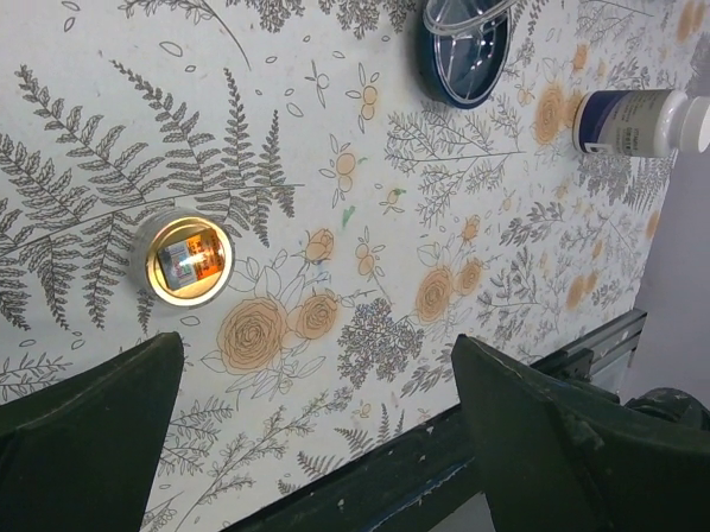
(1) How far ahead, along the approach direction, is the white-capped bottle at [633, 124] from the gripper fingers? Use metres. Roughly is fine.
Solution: 0.24 metres
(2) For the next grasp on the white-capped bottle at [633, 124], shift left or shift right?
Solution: right
